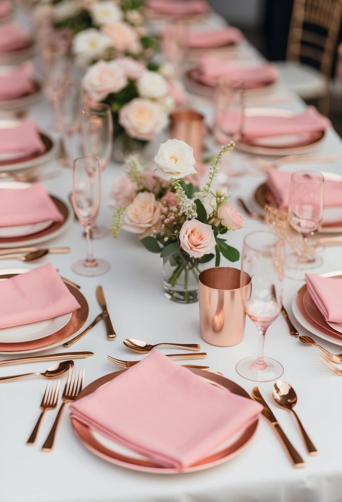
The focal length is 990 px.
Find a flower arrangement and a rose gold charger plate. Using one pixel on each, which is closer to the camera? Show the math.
Flower arrangement: at (176, 215), depth ~ 168.7 cm
Rose gold charger plate: at (146, 462), depth ~ 136.6 cm
Depths: 136.6 < 168.7
Closer to the camera: rose gold charger plate
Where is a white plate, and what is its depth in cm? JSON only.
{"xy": [277, 140], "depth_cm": 249.9}
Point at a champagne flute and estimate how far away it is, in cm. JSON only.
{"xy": [262, 297], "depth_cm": 148.8}
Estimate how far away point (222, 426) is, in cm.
140.0
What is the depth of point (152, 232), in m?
1.798
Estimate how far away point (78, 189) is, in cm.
181.8
